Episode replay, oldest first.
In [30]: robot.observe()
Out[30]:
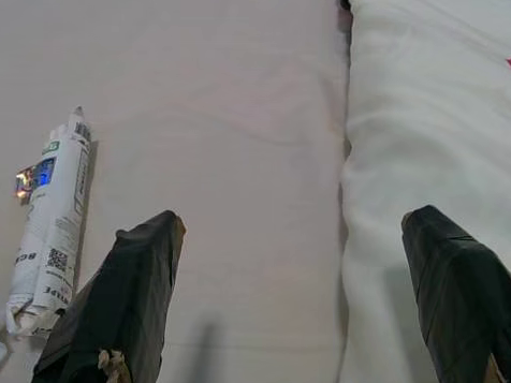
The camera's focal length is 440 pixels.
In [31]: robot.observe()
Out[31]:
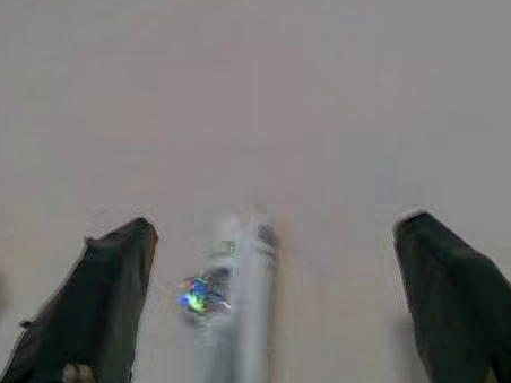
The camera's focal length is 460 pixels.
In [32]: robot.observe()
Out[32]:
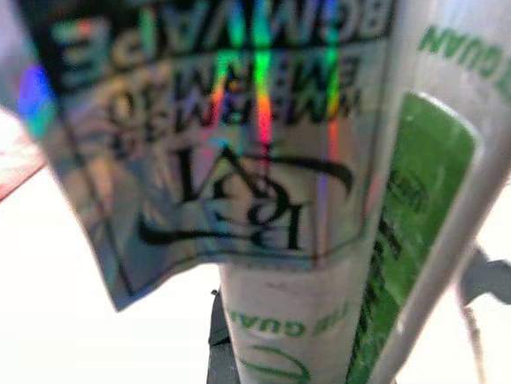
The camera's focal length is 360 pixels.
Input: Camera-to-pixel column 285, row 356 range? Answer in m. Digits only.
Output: 0.076
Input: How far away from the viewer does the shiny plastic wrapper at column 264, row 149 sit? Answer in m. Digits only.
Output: 0.061
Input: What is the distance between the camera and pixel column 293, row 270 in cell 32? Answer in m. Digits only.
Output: 0.070
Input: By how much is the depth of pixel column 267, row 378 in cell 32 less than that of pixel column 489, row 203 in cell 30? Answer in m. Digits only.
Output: 0.067
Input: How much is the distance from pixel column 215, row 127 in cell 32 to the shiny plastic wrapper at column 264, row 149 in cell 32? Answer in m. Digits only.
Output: 0.009
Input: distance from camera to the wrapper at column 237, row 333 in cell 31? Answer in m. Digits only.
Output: 0.177
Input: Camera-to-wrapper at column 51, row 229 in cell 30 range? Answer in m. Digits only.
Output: 0.203
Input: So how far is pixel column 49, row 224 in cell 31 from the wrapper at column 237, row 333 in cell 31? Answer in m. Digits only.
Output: 0.146
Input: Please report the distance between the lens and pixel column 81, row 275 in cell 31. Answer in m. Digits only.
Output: 0.075
